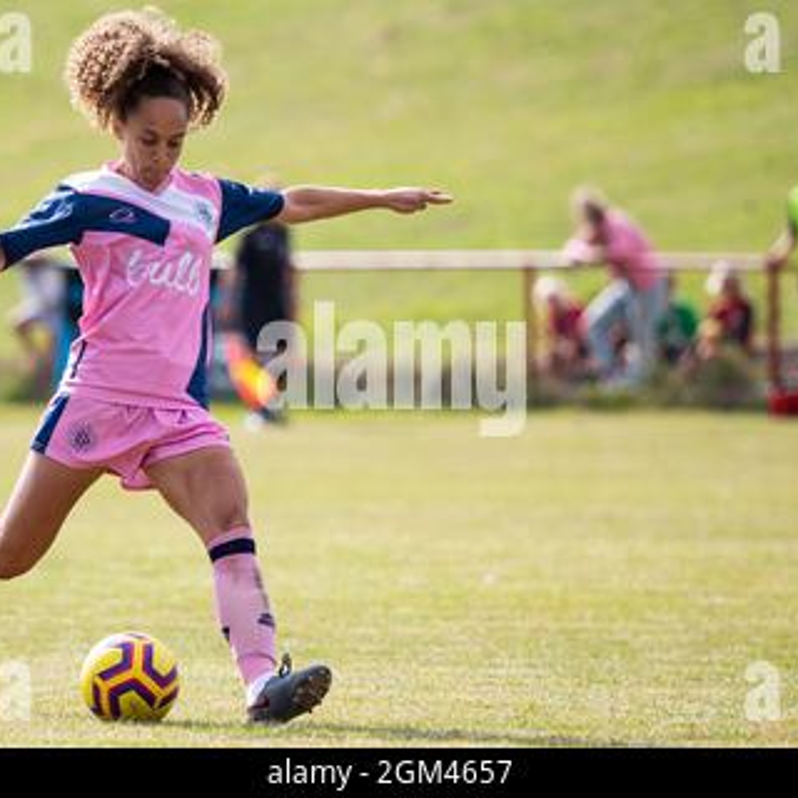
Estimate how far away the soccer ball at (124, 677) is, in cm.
741.8
